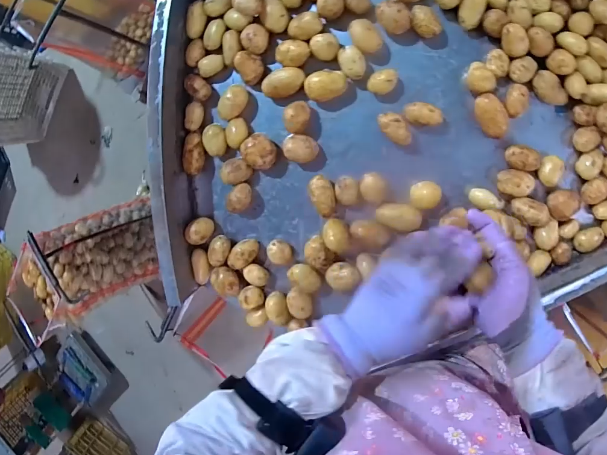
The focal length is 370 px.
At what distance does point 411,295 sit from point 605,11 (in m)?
0.463

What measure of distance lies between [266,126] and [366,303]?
28.5 cm

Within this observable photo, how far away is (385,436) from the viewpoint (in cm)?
23.6

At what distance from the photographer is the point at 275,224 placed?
20.98 inches

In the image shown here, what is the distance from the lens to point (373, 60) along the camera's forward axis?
452 mm

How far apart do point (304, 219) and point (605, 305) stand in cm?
113.9

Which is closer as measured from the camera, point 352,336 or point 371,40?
point 352,336

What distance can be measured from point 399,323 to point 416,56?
1.129 ft

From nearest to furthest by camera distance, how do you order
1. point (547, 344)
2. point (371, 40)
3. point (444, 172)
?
point (547, 344), point (371, 40), point (444, 172)

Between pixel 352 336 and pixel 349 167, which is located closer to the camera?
pixel 352 336

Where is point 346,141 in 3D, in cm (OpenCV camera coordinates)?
(5.4, -11.8, 49.6)

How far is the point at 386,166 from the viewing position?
19.52 inches

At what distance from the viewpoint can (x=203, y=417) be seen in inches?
11.60

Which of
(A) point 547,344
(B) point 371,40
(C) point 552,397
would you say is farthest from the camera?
(B) point 371,40

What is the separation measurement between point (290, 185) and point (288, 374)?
0.915ft

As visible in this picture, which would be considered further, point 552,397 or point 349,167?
point 349,167

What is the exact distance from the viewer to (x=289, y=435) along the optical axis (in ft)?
1.016

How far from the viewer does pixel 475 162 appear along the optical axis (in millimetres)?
461

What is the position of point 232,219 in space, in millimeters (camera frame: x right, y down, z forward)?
(-107, -14, 548)

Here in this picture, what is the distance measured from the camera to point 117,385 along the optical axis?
167.1cm

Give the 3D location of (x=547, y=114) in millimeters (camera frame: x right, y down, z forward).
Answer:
(328, -174, 424)

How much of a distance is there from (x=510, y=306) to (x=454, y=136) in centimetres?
24.4

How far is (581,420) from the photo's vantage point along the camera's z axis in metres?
0.251
